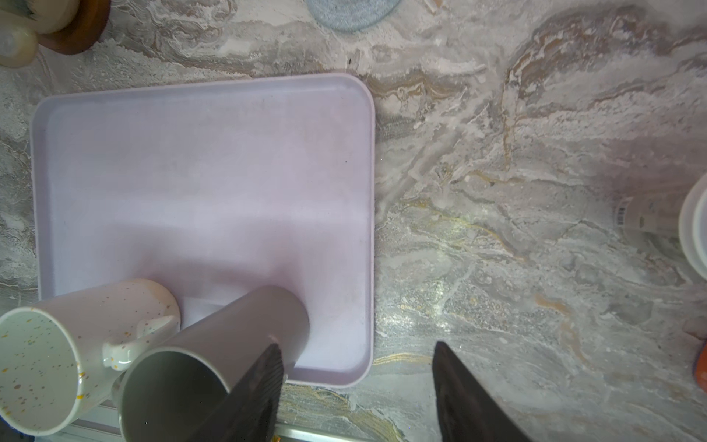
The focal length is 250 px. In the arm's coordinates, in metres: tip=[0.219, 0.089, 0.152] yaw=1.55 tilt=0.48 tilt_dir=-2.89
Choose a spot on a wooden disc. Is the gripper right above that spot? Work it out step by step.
Wooden disc: at (77, 37)
Spot straight below the gripper: (375, 276)
Error right in the image ≈ -0.320 m
Error up in the image ≈ 0.227 m
Image right, in the arm's axes = (cos(yaw), sin(yaw)) = (cos(1.55), sin(1.55)) = (0.021, 1.000)
Image up, in the arm's axes = (-sin(yaw), cos(yaw)) = (-1.000, 0.021)
Move = error right * image right + error up * image up = -0.320 * (0.021, 1.000) + 0.227 * (-1.000, 0.021) = (-0.234, -0.315) m
Goal = tip + move = (0.219, 0.089) + (-0.234, -0.315) = (-0.015, -0.226) m
Distance to move = sqrt((-0.234)^2 + (-0.315)^2) = 0.392 m
Lined up (within 0.02 m)? 0.392 >= 0.02, so no
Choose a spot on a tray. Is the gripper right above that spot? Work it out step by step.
Tray: at (204, 188)
Spot straight below the gripper: (375, 276)
Error right in the image ≈ -0.179 m
Error up in the image ≈ 0.078 m
Image right, in the arm's axes = (cos(yaw), sin(yaw)) = (cos(1.55), sin(1.55)) = (0.021, 1.000)
Image up, in the arm's axes = (-sin(yaw), cos(yaw)) = (-1.000, 0.021)
Move = error right * image right + error up * image up = -0.179 * (0.021, 1.000) + 0.078 * (-1.000, 0.021) = (-0.082, -0.177) m
Goal = tip + move = (0.219, 0.089) + (-0.082, -0.177) = (0.137, -0.088) m
Distance to move = sqrt((-0.082)^2 + (-0.177)^2) = 0.195 m
Lined up (within 0.02 m)? 0.195 >= 0.02, so no
